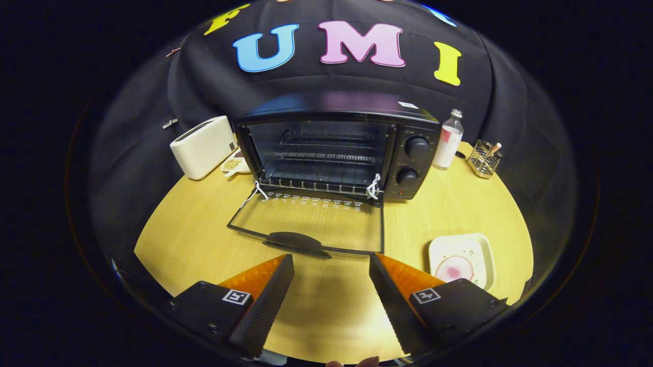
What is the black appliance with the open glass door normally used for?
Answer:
It is normally used for baking, toasting or heating food.
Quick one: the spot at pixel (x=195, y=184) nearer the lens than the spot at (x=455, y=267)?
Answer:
No.
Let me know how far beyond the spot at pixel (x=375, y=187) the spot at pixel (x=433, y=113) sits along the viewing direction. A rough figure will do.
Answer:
32 cm.
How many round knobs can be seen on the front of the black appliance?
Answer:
Two knobs.
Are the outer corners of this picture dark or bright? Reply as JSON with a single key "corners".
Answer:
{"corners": "dark"}
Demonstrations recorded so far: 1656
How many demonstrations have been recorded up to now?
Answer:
So far, 1656 demonstrations have been recorded.
